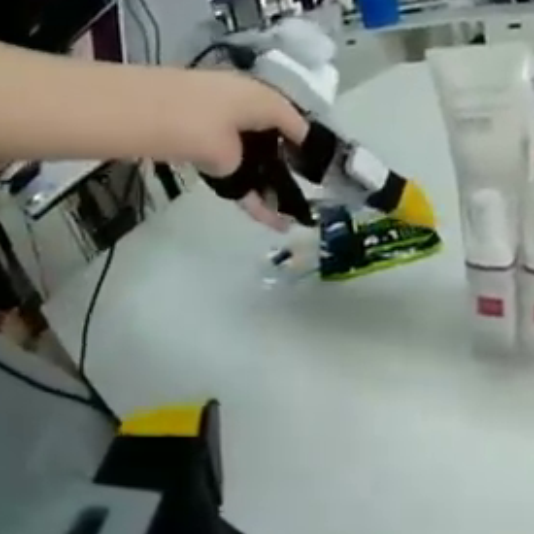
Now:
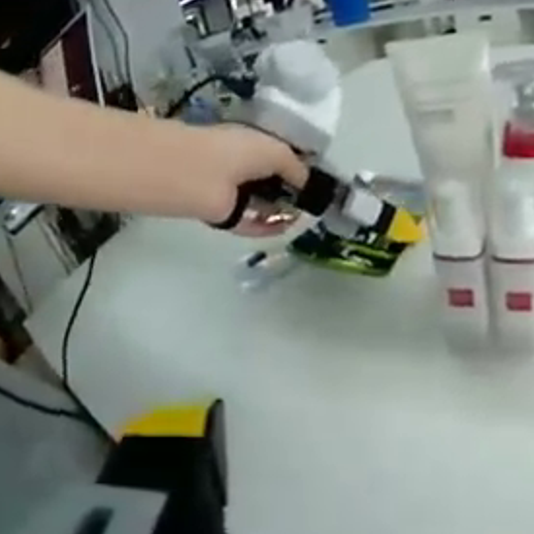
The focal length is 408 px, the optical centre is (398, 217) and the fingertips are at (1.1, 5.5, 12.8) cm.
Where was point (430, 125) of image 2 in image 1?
[467, 132]
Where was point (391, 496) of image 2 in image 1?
[405, 498]
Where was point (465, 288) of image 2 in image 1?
[494, 297]
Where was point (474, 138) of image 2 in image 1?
[511, 148]
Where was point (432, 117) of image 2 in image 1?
[469, 125]
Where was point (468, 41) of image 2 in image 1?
[510, 50]
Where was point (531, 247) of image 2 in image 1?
out of view
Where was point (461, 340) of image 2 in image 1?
[486, 348]
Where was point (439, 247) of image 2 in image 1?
[471, 255]
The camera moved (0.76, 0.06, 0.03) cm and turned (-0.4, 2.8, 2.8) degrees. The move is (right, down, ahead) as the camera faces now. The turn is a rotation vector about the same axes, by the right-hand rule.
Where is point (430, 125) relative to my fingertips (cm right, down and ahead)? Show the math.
Same point in image 1: (467, 132)
Lens distortion: too large to triangulate
Depth ≈ 23.6 cm
Right of the camera = (x - centre x) × depth / focal length = (430 - 398) × 23.6 / 408 = 1.9 cm
Down from the camera = (y - centre y) × depth / focal length = (125 - 217) × 23.6 / 408 = -5.3 cm
From the fingertips = (right, down, depth) - fingertips = (1.9, -5.3, 23.6) - (1.1, 5.5, 12.8) = (0.8, -10.8, 10.8) cm
If I closed now, would that point be between the fingertips? no
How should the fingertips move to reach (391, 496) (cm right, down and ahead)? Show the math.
Same point in image 1: (405, 498)
Lens distortion: too large to triangulate
Depth ≈ 18.2 cm
Right of the camera ≈ -0.4 cm
Down from the camera ≈ 15.0 cm
From the fingertips = (right, down, depth) - fingertips = (-0.4, 15.0, 18.2) - (1.1, 5.5, 12.8) = (-1.5, 9.5, 5.4) cm
If I closed now, would that point be between the fingertips? no
